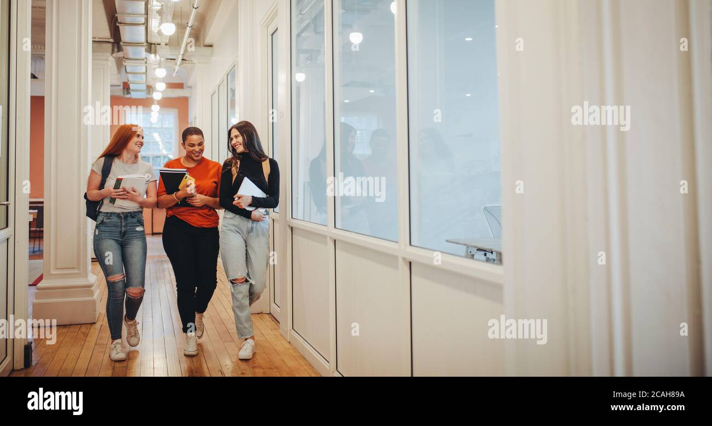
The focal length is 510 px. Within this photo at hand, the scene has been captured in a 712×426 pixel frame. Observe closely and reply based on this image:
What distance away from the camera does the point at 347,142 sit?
109 inches

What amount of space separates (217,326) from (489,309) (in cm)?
303

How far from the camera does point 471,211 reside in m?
2.28

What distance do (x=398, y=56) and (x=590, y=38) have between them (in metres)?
1.01

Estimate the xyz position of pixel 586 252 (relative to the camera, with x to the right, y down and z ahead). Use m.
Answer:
(0.55, 0.09, 1.22)

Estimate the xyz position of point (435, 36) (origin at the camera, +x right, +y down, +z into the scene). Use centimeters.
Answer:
(35, -78, 227)

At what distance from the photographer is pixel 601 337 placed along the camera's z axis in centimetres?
123

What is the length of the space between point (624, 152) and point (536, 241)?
298 millimetres

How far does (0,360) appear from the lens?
2.76m

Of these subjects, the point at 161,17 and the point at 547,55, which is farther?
the point at 161,17

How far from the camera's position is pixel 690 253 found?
50.9 inches

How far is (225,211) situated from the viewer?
10.6 ft

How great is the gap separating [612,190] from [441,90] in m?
1.15

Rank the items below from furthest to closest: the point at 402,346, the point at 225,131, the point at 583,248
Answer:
the point at 225,131 → the point at 402,346 → the point at 583,248

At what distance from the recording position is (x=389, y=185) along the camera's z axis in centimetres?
230

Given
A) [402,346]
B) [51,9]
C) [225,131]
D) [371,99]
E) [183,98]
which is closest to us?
[402,346]

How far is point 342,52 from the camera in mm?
2852

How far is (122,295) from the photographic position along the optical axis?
3197mm

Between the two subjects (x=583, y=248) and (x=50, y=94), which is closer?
(x=583, y=248)

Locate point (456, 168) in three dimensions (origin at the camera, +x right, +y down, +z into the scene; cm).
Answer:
(42, -18, 215)

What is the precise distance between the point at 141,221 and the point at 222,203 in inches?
21.1

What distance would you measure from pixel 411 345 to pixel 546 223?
0.93m

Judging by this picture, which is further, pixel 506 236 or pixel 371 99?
pixel 371 99
